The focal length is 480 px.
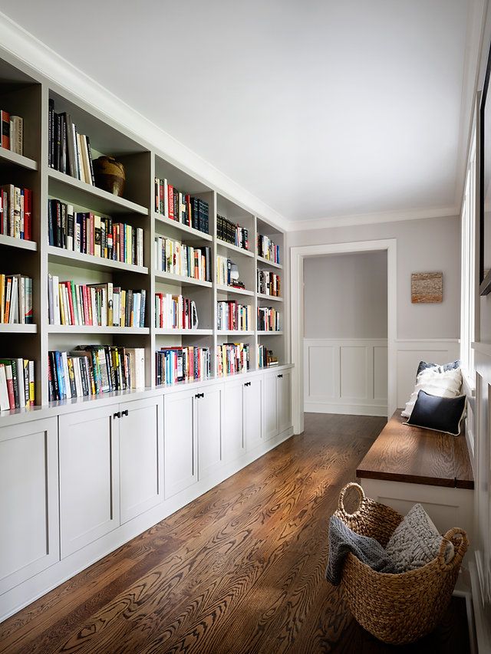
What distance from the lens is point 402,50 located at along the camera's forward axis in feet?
7.51

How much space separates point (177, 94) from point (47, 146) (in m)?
0.82

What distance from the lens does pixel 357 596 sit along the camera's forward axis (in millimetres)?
1784

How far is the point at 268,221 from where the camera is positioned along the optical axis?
506 cm

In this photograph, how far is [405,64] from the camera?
242cm

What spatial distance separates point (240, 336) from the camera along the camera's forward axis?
484 cm

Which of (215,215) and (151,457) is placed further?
(215,215)

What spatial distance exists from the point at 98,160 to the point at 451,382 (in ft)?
9.87

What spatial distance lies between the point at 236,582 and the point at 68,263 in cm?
189

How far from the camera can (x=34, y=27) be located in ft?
6.91

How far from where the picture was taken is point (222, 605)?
207 centimetres

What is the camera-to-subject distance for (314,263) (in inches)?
285

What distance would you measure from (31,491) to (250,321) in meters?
2.90

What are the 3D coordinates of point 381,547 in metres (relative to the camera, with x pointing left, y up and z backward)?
(-0.60, -0.97, -2.11)

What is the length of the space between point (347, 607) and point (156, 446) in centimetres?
142

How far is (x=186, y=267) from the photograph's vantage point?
3.60 meters

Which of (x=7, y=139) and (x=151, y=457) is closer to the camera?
(x=7, y=139)

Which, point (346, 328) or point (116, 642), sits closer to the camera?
point (116, 642)

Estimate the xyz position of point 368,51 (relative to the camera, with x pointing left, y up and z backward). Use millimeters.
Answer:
(-592, 1324, -2299)

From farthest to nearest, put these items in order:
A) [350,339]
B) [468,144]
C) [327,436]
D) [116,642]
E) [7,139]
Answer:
[350,339] > [327,436] > [468,144] > [7,139] > [116,642]

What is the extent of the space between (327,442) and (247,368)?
130 cm

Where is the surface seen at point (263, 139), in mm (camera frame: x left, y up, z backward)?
(-125, 1308, -3328)

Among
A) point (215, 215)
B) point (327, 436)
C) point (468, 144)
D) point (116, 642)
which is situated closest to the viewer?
point (116, 642)
